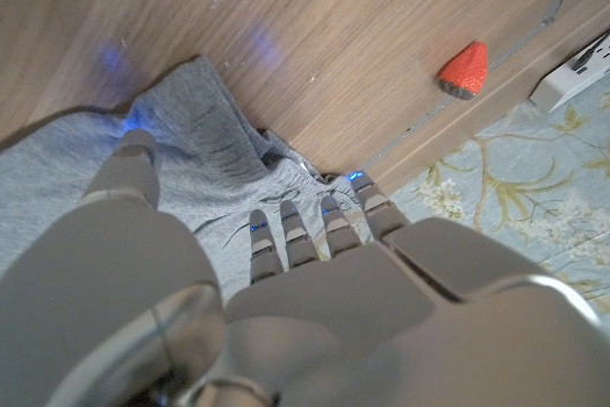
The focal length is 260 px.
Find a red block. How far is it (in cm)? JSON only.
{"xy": [464, 68], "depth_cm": 26.5}
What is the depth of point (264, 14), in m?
0.15
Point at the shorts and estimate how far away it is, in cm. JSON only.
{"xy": [205, 163], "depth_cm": 20.3}
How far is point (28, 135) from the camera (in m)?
0.14
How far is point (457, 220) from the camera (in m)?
0.55
